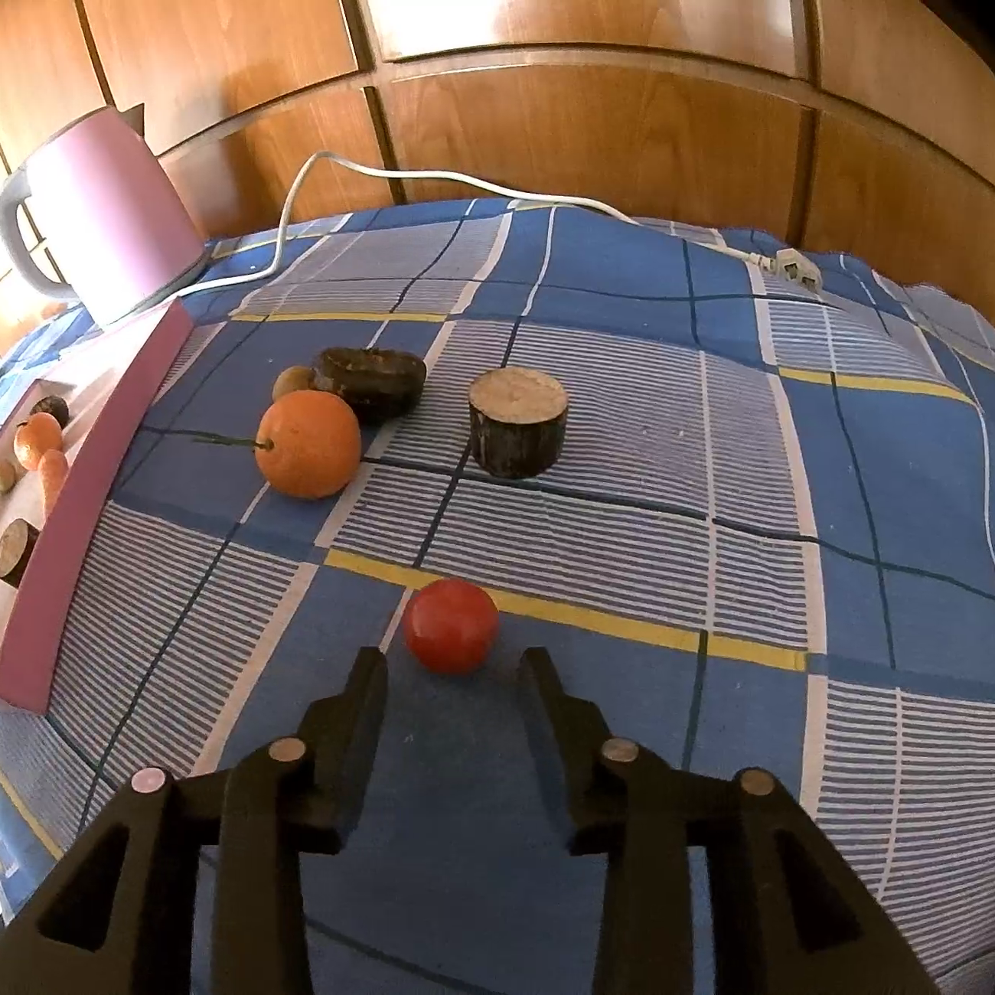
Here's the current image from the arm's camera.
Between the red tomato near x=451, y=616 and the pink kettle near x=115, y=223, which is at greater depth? The pink kettle.
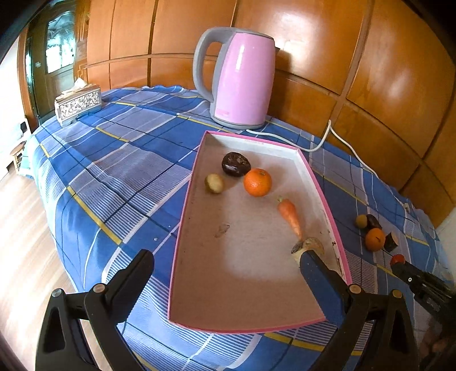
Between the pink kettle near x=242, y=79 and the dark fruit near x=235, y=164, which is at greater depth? The pink kettle.
